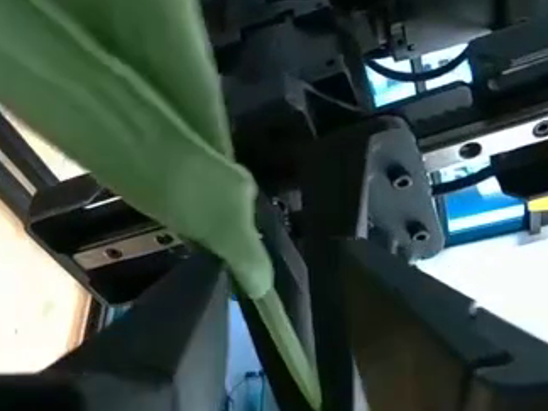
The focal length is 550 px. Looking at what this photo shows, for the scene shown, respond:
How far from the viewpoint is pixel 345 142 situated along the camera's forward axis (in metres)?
0.15

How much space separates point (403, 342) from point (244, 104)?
0.345 ft

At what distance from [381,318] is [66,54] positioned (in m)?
0.06

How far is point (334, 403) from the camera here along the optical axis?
0.12 metres

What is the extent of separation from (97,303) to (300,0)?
626 millimetres

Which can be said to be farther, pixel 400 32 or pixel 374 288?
pixel 400 32

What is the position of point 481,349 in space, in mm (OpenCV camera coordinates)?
(24, 16, 66)

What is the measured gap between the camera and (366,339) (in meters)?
0.09

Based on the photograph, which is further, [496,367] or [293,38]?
[293,38]

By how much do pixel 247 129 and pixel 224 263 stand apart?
0.264 ft

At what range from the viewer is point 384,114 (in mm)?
162

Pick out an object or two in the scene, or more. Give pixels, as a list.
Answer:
- broad leaf (114, 82)

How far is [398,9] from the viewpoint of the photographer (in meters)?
0.22

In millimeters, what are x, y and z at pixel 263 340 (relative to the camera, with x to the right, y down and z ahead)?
(-3, 31, 129)

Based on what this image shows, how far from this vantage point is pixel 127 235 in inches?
7.31

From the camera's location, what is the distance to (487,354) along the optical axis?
6.5 cm

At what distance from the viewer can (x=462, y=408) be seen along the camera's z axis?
0.06 m
